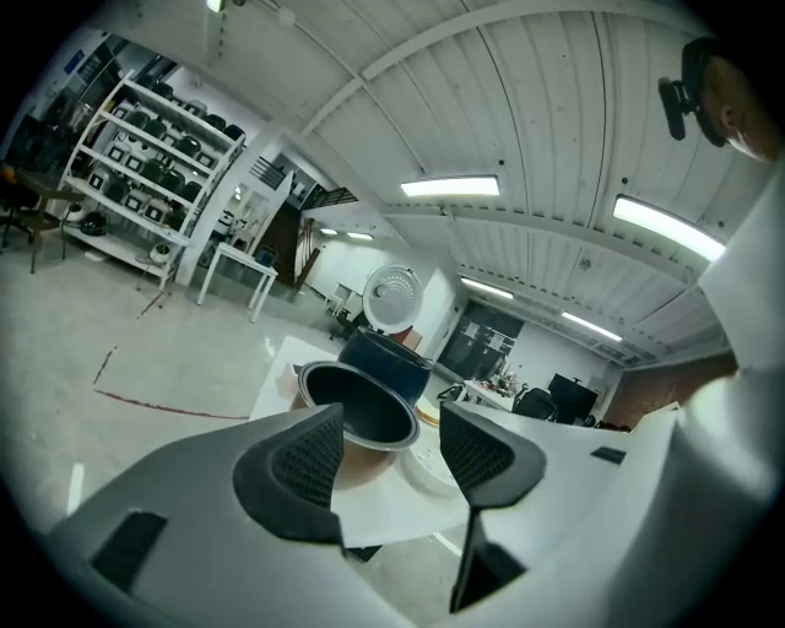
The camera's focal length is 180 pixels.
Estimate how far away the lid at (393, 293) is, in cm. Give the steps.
Physical size: about 26.4 cm
Edge pixels: (393, 264), (393, 333)
Apparent size = 333 - 264 = 69 px
Depth = focal length * physical size / apparent size = 180 * 26.4 / 69 = 68.9 cm
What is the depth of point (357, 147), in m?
2.113
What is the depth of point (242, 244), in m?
3.648
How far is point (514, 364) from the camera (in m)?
4.130
